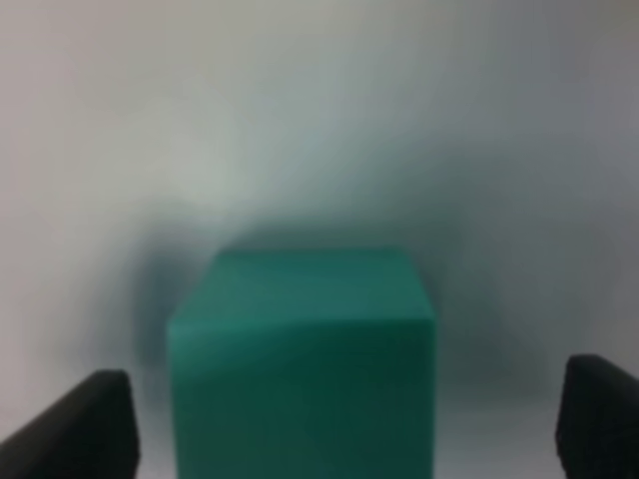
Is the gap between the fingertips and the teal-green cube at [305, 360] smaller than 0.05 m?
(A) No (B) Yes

(B) Yes

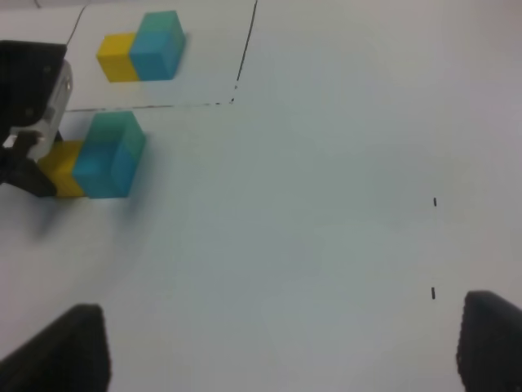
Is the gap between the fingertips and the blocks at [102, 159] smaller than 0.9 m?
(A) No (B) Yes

(B) Yes

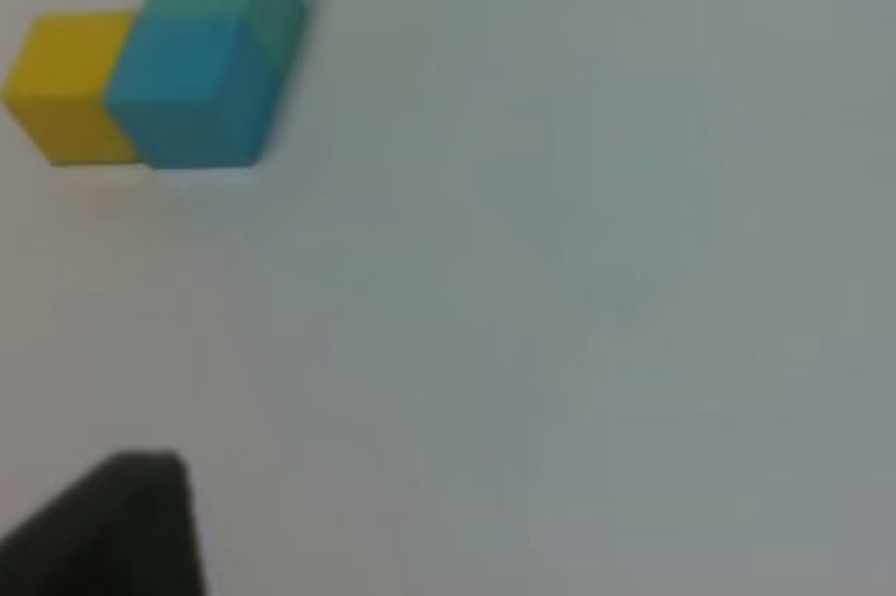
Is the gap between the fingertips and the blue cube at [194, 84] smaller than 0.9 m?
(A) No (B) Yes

(B) Yes

